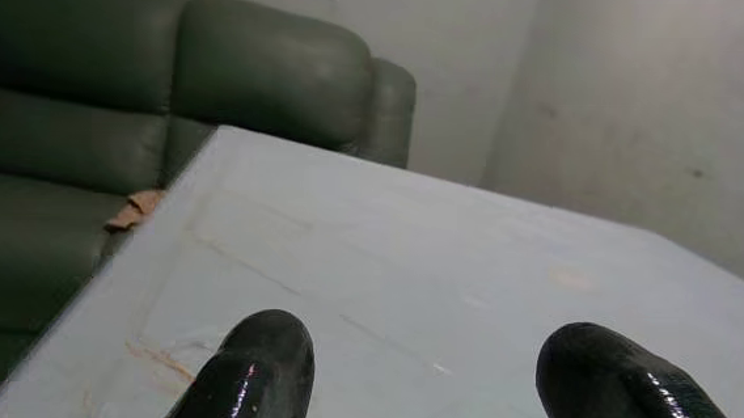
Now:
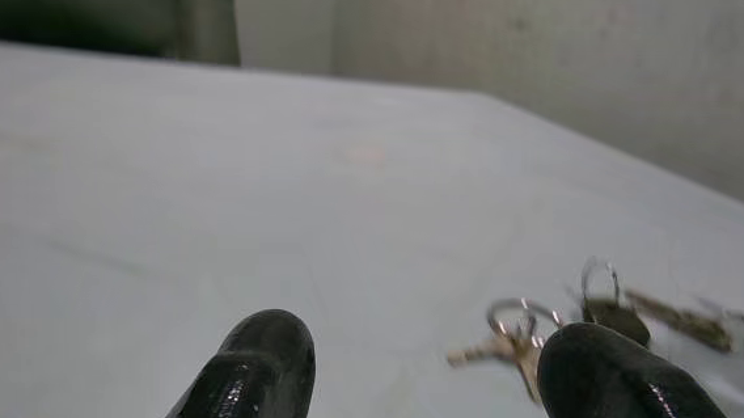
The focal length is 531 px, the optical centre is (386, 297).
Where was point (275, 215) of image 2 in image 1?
[516, 333]
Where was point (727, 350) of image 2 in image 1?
out of view
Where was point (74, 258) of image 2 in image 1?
[369, 346]
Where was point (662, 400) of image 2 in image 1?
on the gripper
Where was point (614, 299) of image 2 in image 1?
out of view
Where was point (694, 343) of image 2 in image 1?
out of view
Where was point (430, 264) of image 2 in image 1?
hidden
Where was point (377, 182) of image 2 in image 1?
[591, 314]
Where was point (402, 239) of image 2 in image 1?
hidden
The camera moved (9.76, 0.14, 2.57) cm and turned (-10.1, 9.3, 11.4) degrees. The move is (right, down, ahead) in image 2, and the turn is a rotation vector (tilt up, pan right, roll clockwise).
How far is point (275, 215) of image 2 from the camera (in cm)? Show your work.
Match in image 1: (516, 333)
Lens distortion: small
Without the rotation = (516, 333) rotated by (10.1, -9.3, -11.4) degrees = (424, 222)
Shift in x = 424 - 275 = 149 px
Pixels from centre = 424 - 386 = 38 px
Depth = (focal length * move right - pixels from centre * move ahead) / shift = (531 * 9.76 - 38 * 2.57) / 149 = (5182.56 - 97.66) / 149 = 5084.9 / 149 = 34.1 cm
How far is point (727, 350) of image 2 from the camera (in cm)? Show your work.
Match in image 1: out of view, so can't triangulate
Estimated depth ~ 28.3 cm
